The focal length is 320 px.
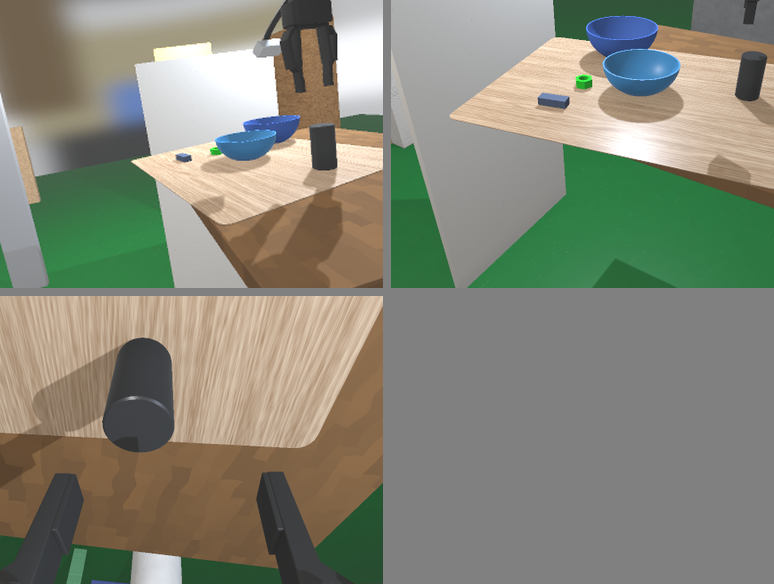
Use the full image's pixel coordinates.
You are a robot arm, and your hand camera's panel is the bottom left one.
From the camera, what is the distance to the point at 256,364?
0.268 meters

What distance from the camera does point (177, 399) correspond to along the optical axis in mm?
285

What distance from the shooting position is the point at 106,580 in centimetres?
213.0

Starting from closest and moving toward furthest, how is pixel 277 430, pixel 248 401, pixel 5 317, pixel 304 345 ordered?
pixel 5 317 < pixel 304 345 < pixel 248 401 < pixel 277 430

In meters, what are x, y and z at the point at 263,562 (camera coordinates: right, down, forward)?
(0.108, 0.185, 0.491)

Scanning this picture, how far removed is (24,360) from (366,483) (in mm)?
377

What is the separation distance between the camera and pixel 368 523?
1843mm

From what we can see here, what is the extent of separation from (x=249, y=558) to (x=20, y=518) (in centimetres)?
31.9

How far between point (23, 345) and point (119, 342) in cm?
7.4

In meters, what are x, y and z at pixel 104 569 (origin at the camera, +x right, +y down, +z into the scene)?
(-0.561, 0.831, 2.031)

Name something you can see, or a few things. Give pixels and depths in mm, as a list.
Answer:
- cylinder (140, 398): 184 mm

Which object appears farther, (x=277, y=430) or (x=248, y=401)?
(x=277, y=430)

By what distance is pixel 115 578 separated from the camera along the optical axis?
6.918 feet

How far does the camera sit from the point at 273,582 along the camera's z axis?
2274 millimetres

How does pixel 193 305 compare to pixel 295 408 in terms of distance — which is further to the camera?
pixel 295 408

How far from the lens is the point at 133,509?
38.8 centimetres

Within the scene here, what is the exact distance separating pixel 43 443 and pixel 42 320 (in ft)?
0.411

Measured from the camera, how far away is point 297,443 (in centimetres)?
33.0
